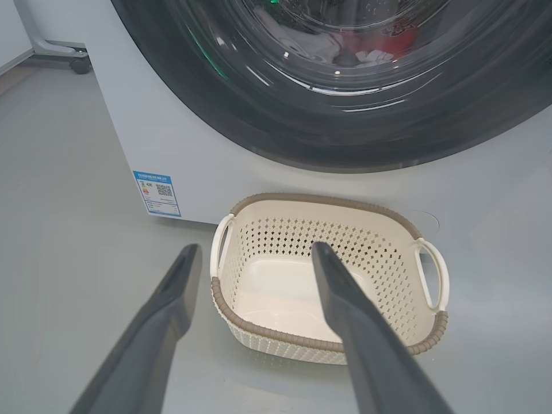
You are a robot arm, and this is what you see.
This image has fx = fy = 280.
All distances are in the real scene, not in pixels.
the spot at pixel (391, 279) distance from the spot at pixel (214, 263): 25.3 cm.
the spot at pixel (258, 367) range from camera: 37.2 cm.
Distance (the spot at pixel (13, 94), the spot at pixel (545, 58)): 100.2 cm.
